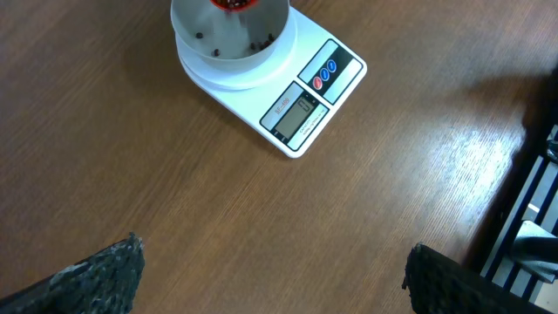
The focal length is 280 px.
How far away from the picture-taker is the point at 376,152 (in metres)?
0.34

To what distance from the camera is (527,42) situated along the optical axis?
0.38m

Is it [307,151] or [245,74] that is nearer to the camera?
[245,74]

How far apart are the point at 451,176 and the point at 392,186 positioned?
0.07 m

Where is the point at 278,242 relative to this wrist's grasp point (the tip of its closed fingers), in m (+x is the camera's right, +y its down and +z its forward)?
(0.000, 0.062, 0.223)

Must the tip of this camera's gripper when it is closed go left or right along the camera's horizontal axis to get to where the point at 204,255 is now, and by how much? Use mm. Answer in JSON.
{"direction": "left", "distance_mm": 83}

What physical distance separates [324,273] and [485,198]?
0.21 meters

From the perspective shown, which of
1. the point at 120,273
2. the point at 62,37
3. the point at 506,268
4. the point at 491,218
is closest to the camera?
the point at 120,273

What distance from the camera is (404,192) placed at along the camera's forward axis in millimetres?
333

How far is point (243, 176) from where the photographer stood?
33.4 centimetres

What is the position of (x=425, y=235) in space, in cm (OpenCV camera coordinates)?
(16.8, 8.9, 32.4)

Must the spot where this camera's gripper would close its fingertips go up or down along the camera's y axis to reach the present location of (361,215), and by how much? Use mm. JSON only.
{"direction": "down", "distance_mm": 33}

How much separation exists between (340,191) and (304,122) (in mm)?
91

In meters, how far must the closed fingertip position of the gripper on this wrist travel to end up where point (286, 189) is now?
0.24

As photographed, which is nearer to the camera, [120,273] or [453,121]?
[120,273]

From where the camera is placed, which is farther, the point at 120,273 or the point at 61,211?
the point at 61,211

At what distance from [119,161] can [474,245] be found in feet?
1.40

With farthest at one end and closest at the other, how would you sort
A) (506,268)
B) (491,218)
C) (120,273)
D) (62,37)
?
(62,37)
(491,218)
(506,268)
(120,273)

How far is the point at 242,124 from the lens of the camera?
348 mm

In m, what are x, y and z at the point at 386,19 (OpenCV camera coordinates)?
(0.146, -0.188, 0.383)

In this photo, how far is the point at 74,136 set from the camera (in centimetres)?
34.1

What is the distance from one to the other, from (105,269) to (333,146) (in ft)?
0.97

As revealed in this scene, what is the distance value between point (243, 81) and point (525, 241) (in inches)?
13.86

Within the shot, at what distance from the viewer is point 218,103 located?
353mm

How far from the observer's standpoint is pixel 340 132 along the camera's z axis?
348 mm

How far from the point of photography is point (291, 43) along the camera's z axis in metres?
0.33

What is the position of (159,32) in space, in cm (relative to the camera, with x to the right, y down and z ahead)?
(-16.0, -16.6, 37.4)
